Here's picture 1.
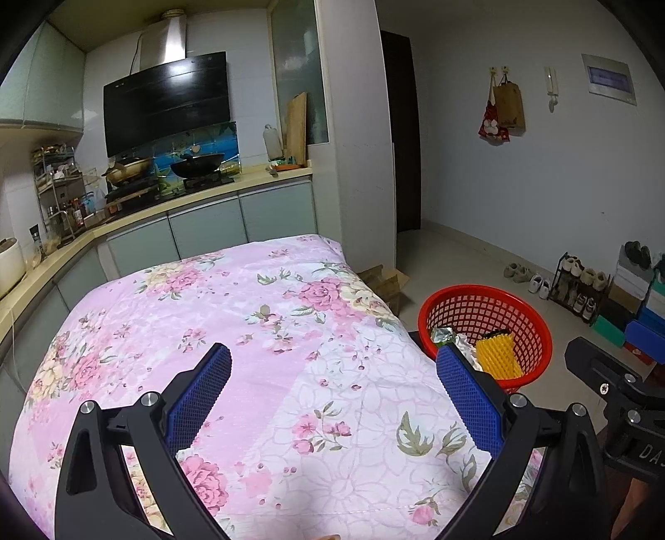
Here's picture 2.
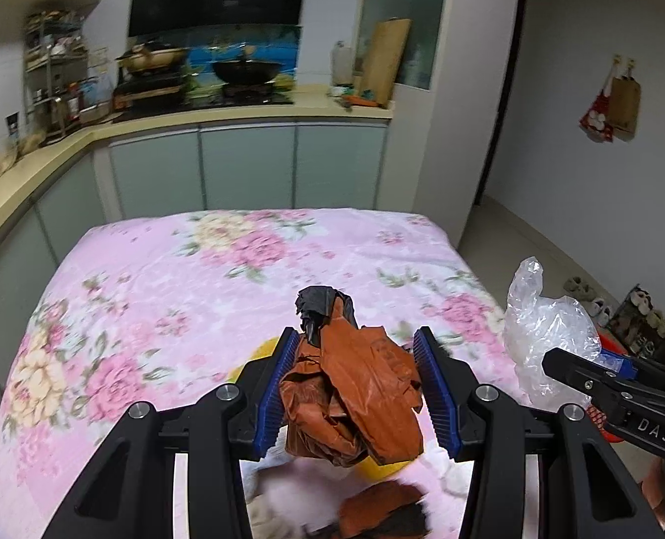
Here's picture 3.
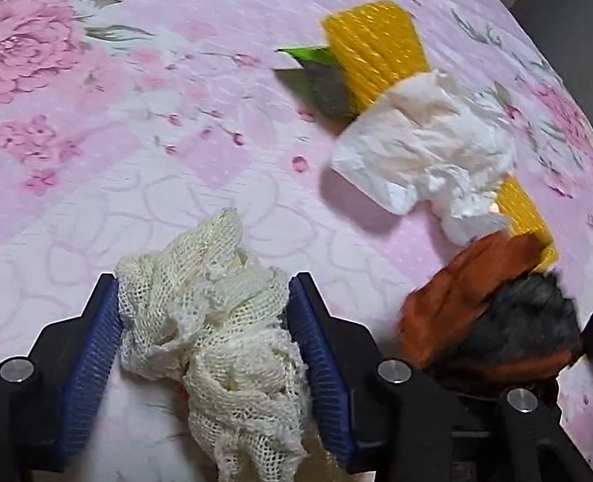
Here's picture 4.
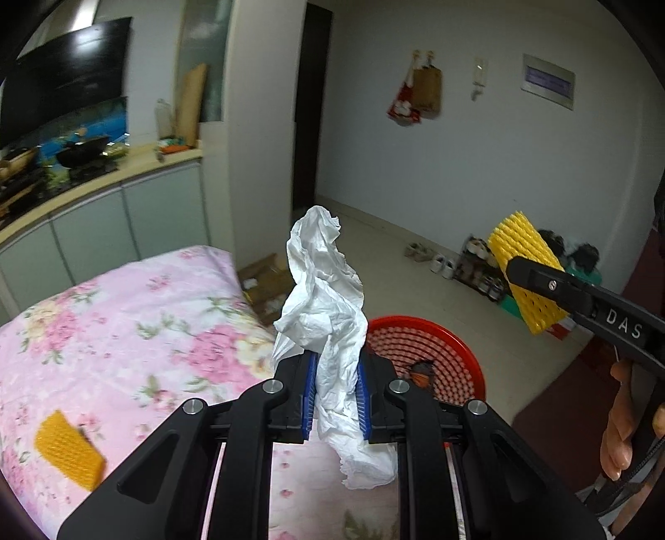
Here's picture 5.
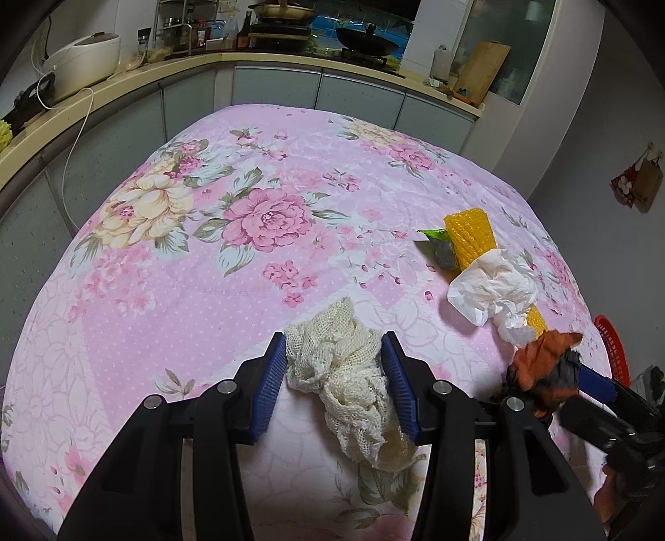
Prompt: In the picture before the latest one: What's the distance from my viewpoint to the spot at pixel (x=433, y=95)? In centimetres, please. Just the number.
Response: 128.2

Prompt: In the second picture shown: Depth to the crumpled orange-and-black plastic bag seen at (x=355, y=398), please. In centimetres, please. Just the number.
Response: 8.8

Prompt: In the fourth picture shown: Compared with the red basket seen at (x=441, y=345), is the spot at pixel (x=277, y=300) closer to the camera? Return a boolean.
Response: false

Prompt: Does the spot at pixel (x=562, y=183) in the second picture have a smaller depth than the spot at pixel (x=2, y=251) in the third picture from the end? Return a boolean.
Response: false

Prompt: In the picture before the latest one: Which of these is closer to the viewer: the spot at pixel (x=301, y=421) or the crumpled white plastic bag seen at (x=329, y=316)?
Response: spot at pixel (x=301, y=421)

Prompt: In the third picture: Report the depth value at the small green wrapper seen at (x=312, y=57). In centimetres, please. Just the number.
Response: 19.8

